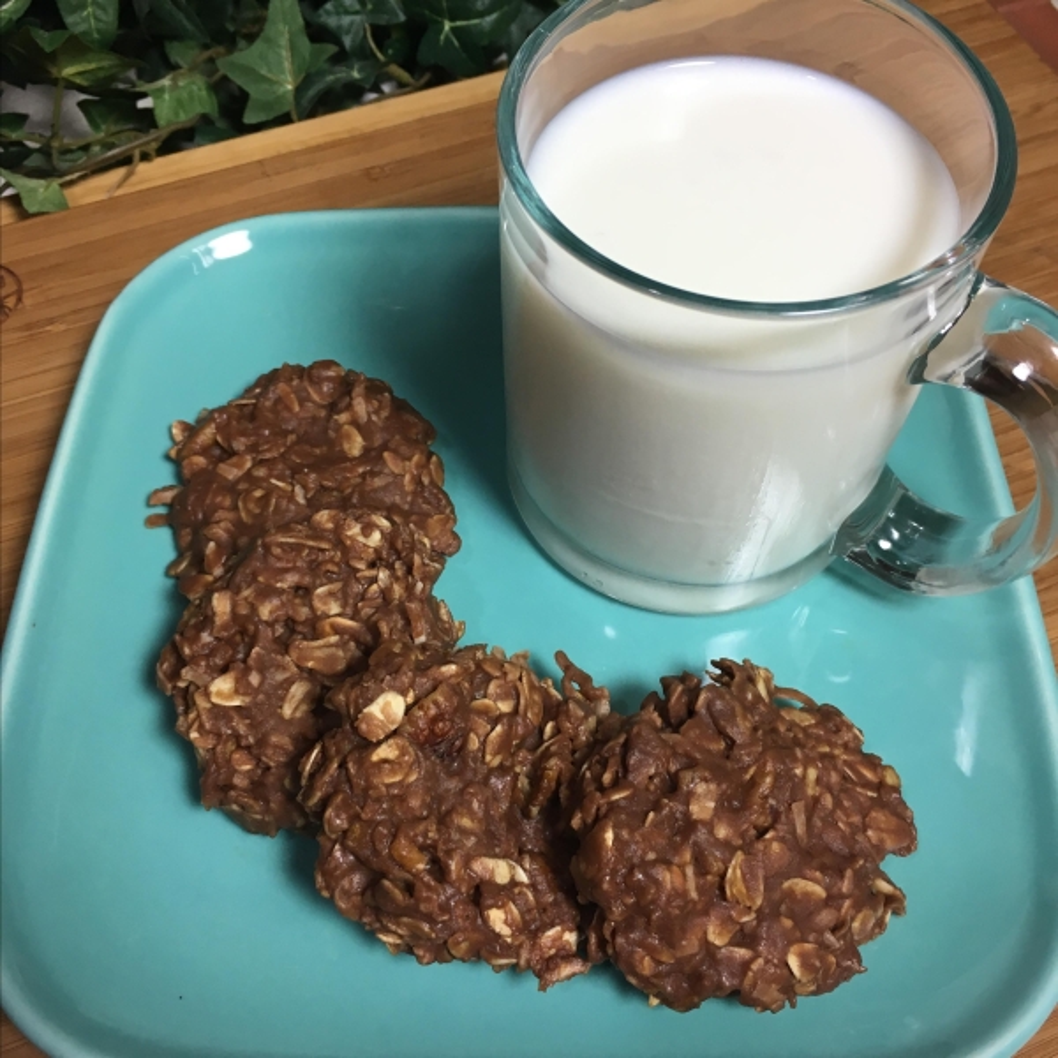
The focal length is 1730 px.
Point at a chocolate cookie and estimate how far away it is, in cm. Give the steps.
Position in the image: (737, 841)
Edges: (716, 665), (762, 1007)
Size in pixels = √((762 - 716)² + (1007 - 665)²) = 345 px
Physical size ≈ 5.7 cm
Depth = focal length × physical size / size in pixels = 1730 × 5.7 / 345 = 28.6 cm
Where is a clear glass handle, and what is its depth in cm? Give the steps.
Position in the image: (1020, 388)
Edges: (924, 593), (1027, 297)
Size in pixels = √((1027 - 924)² + (593 - 297)²) = 313 px
Physical size ≈ 5.7 cm
Depth = focal length × physical size / size in pixels = 1730 × 5.7 / 313 = 31.5 cm
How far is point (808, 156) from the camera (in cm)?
30.3
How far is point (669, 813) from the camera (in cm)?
28.3
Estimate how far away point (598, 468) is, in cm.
31.7
